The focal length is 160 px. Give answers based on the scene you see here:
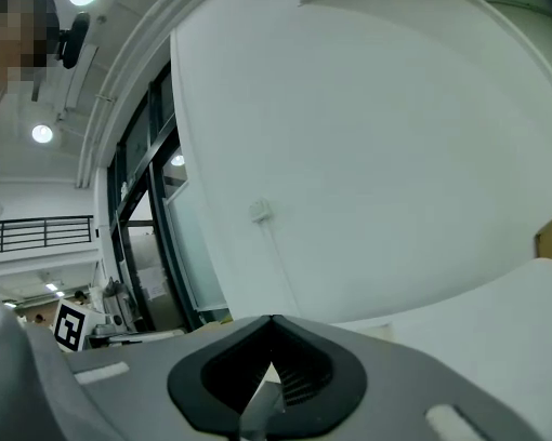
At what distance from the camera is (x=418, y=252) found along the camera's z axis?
451mm

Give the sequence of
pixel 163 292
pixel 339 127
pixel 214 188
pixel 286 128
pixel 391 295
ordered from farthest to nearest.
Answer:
pixel 163 292 → pixel 214 188 → pixel 286 128 → pixel 339 127 → pixel 391 295

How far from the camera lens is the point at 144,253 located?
2496 millimetres

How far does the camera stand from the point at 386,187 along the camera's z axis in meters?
0.507

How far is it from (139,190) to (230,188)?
2.204m

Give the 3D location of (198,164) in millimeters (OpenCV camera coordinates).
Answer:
(-455, -339, 901)

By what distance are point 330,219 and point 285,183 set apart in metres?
0.236

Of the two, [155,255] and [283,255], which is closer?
[283,255]

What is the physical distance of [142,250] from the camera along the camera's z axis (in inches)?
98.30

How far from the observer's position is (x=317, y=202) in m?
0.612

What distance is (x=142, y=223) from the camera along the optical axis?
8.827ft

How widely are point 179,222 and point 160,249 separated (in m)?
0.372

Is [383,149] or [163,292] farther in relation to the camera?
[163,292]

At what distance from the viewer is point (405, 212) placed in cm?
47.8

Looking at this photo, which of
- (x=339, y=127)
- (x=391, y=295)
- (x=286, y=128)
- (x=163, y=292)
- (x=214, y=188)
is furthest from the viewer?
(x=163, y=292)

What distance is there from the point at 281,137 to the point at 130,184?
2.638 m

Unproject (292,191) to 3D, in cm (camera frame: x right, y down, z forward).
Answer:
(6.7, -11.6, 65.6)

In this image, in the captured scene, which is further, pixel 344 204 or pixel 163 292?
pixel 163 292

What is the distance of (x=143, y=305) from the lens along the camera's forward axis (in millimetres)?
2058

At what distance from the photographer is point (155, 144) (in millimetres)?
1666

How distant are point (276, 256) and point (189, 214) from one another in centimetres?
117.0

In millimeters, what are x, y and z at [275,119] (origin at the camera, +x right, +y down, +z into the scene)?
(0, -463, 694)

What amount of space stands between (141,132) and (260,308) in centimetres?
379.5
